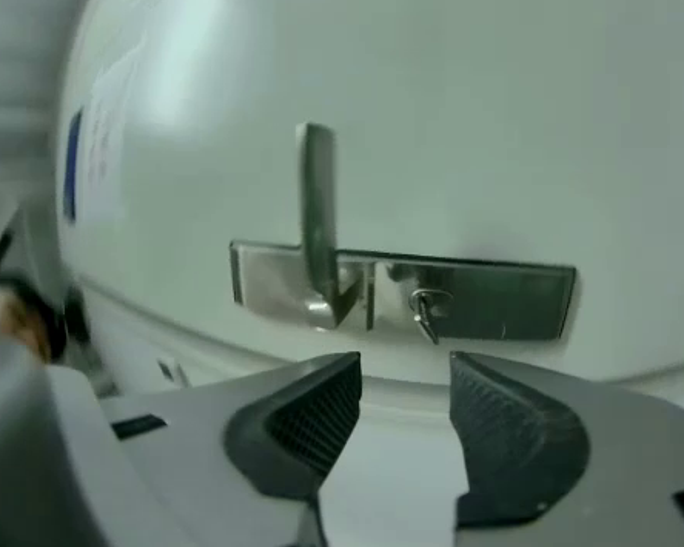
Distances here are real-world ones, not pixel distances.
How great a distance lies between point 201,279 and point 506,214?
34.1cm

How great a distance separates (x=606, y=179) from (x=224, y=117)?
383mm

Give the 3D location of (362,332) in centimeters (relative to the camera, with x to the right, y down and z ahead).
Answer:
(1.9, 5.8, 22.9)

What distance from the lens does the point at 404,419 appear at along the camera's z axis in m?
0.307

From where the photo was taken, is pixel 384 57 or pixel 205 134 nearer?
pixel 384 57

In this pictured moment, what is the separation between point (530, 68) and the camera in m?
0.108

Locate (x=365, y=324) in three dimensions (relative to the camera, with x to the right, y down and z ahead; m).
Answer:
(0.022, 0.049, 0.225)

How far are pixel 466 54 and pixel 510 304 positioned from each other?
0.741 ft

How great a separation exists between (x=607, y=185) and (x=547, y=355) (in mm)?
180

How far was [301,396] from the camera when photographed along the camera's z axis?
0.249ft

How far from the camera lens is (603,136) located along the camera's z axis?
3.98 inches

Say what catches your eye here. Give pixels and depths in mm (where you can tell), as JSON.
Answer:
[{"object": "lock plate", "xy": [506, 301], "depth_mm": 174}, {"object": "blue label", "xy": [71, 153]}]

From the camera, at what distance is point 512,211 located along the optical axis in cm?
15.4

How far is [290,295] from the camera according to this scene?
9.49 inches

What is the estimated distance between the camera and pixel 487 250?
17.0cm

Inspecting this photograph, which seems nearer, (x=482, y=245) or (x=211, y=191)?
(x=482, y=245)

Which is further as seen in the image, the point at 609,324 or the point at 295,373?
the point at 609,324

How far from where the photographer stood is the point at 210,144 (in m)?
0.224
